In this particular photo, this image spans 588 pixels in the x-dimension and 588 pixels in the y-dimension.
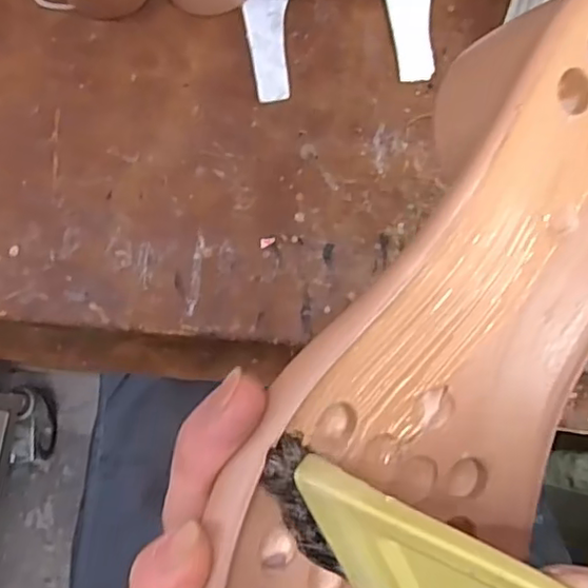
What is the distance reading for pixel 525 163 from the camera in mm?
169

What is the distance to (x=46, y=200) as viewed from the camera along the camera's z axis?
16.45 inches

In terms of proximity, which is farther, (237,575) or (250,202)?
(250,202)

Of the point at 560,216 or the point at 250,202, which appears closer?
the point at 560,216

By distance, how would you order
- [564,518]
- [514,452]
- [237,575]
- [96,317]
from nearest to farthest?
[237,575], [514,452], [96,317], [564,518]

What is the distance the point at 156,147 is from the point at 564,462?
0.54 meters

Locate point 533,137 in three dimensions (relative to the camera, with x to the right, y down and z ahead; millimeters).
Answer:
(62, -41, 169)

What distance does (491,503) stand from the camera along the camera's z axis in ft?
0.61

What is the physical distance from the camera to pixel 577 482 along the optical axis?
0.69 m

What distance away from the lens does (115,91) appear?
432mm

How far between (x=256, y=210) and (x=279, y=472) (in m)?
0.28

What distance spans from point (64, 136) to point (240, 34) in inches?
5.41

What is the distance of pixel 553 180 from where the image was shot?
17.2cm

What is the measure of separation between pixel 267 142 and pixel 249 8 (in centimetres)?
10.0

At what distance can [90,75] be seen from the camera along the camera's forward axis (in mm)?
433

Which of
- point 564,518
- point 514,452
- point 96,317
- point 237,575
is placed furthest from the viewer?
point 564,518

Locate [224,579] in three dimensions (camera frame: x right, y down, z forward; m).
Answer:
(-0.016, 0.066, 0.156)

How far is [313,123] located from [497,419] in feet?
0.95

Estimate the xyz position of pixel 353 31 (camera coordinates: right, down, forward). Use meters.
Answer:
(0.041, -0.180, 0.439)

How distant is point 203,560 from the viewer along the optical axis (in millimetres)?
155

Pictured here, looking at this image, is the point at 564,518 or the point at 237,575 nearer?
the point at 237,575

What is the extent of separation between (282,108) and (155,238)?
0.12 metres

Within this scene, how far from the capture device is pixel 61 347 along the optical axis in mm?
477
